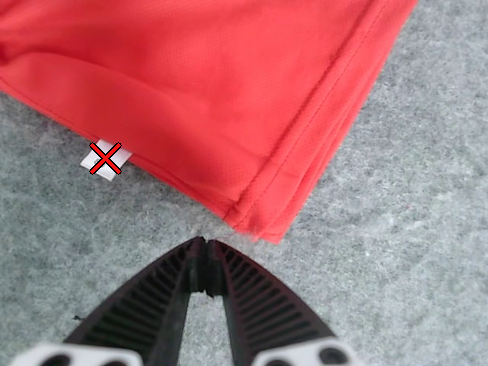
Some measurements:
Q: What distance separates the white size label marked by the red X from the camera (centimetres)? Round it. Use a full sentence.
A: From the viewpoint of this photo, the white size label marked by the red X is 16 centimetres away.
